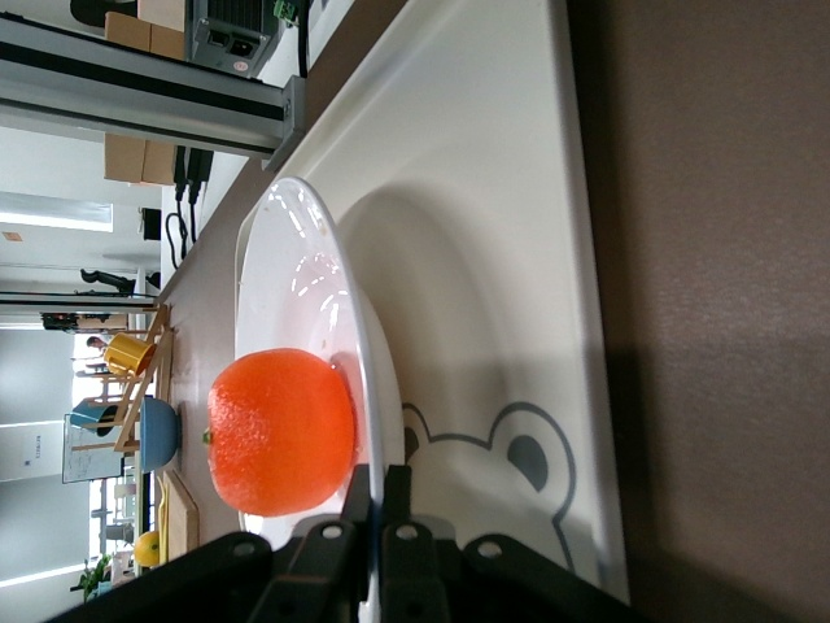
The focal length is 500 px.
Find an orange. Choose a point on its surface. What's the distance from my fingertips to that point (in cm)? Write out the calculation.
Where the fingertips would meet: pixel (385, 496), depth ~ 16.4 cm
Orange: pixel (280, 434), depth ~ 18.7 cm
Forward = object depth - fingertip depth = 18.7 - 16.4 = 2.3 cm
Right of the fingertips ~ -4.0 cm
Down from the fingertips ~ -1.5 cm
Straight-line distance = sqrt(forward**2 + right**2 + down**2) = sqrt(2.3**2 + (-4.0)**2 + (-1.5)**2) = 4.9 cm
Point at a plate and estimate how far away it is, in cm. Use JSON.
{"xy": [301, 299], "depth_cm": 26.5}
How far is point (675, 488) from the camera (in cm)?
11.3
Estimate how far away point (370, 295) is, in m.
0.240
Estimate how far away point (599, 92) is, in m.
0.133
